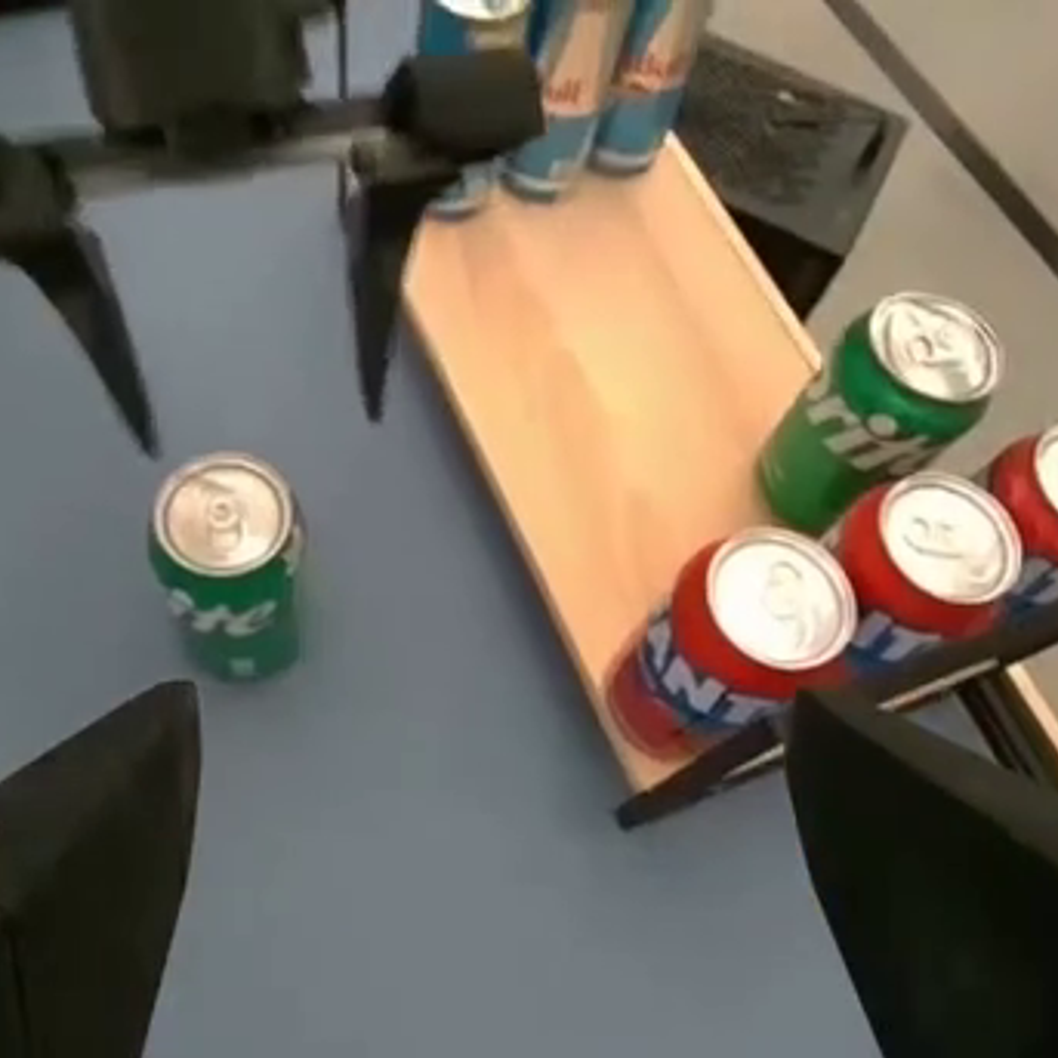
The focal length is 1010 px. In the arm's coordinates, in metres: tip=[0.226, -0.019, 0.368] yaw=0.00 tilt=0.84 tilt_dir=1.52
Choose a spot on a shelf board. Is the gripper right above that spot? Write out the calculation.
Shelf board: pixel (603, 402)
Spot straight below the gripper: (395, 990)
Gap right in the picture ~ 0.106 m
Gap up in the picture ~ 0.284 m
Picture right, in the arm's axes = (cos(yaw), sin(yaw)) = (cos(0.00), sin(0.00)) = (1.000, 0.000)
Picture up, in the arm's axes = (-sin(yaw), cos(yaw)) = (0.000, 1.000)
Move = gap right * picture right + gap up * picture up = 0.106 * (1.000, 0.000) + 0.284 * (0.000, 1.000) = (0.106, 0.284) m
Goal = tip + move = (0.226, -0.019) + (0.106, 0.284) = (0.332, 0.265) m
Distance to move = sqrt(0.106**2 + 0.284**2) = 0.303 m
Lined up (within 0.02 m)? 0.303 >= 0.02, so no
